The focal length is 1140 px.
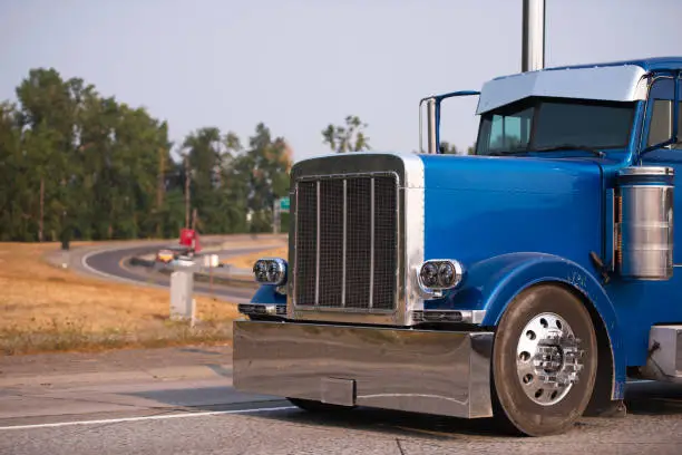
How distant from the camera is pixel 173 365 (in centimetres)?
1372

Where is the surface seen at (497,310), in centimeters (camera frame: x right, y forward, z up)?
(104, 755, -55)

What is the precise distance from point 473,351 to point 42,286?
34010 mm

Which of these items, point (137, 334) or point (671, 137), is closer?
point (671, 137)

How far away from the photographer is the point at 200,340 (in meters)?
17.0

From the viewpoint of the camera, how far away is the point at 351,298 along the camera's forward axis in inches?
326

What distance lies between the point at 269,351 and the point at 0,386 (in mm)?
4090

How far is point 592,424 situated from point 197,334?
10.2 metres

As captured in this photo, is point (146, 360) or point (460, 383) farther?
point (146, 360)

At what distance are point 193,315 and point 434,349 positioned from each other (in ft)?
52.2

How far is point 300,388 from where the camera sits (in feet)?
27.8

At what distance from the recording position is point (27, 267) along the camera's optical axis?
218 ft

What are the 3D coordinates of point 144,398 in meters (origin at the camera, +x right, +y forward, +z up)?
(-1.80, 10.41, -1.57)

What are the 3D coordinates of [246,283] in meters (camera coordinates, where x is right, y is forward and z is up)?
(-5.13, 61.84, -3.06)

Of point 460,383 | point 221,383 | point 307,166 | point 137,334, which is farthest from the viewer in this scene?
point 137,334

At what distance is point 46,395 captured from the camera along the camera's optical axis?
10.8 m

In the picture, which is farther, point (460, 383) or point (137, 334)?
point (137, 334)

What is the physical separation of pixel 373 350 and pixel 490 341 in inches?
34.9

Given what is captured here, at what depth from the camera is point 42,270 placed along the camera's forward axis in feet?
213

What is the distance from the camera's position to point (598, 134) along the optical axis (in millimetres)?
9094

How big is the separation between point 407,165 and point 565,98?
2.05m

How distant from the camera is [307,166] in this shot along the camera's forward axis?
28.7 feet

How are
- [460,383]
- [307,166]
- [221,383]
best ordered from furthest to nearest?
[221,383] > [307,166] > [460,383]
